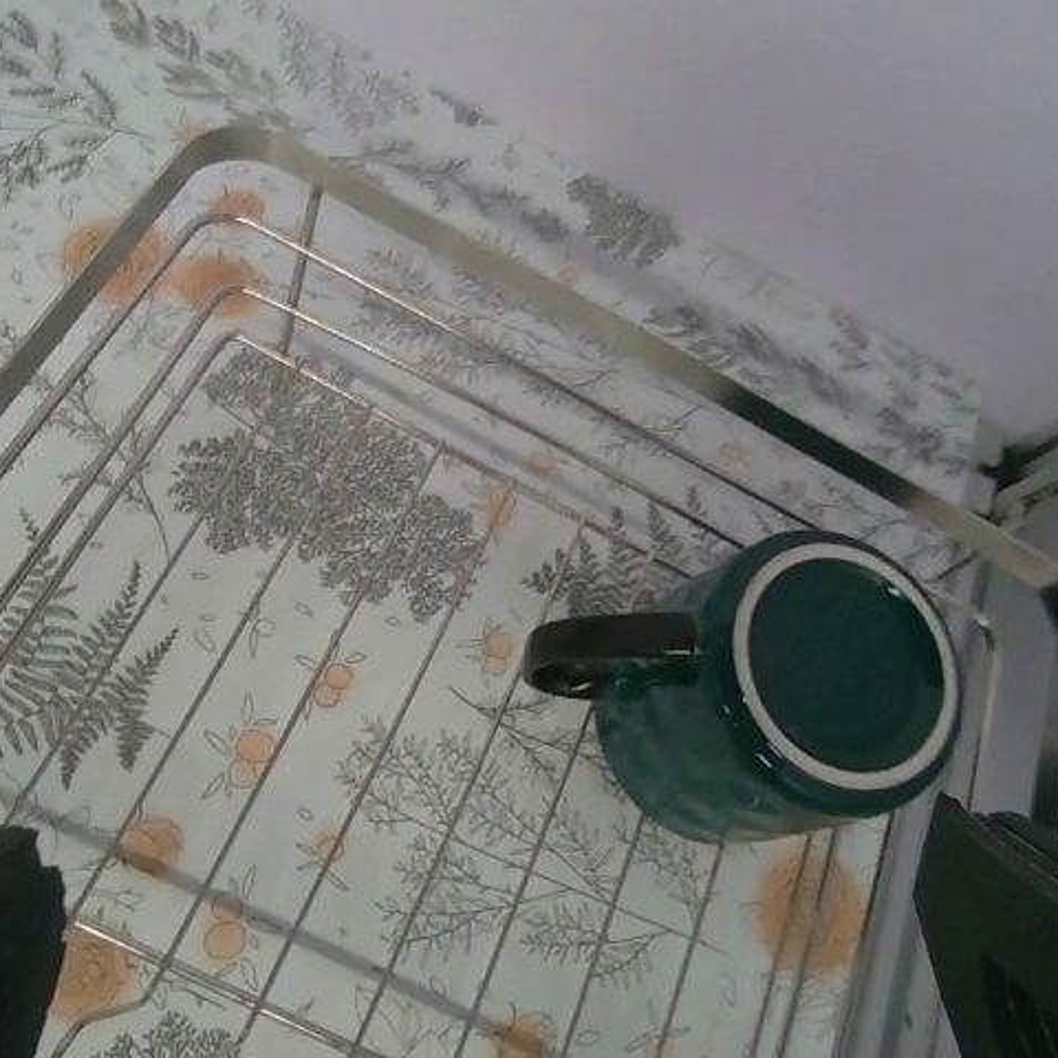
> Would pulling the teal mug to the left bring it closer to the centre of the photo?
Yes.
> Would the teal mug have to move leftward in the picture to reach its centre?
Yes.
